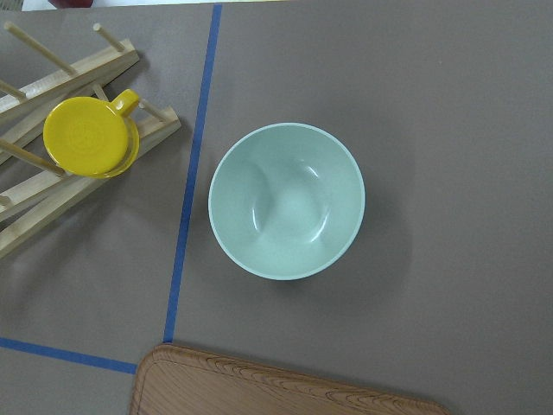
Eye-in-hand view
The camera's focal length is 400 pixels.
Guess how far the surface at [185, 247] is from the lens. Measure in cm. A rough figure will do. 41 centimeters
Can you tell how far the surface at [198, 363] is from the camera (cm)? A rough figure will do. 38 centimeters
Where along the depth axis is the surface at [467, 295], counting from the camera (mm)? 349 millimeters
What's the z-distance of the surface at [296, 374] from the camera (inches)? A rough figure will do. 14 inches
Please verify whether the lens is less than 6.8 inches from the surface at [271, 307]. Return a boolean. False
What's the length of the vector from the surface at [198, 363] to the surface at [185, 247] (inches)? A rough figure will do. 4 inches
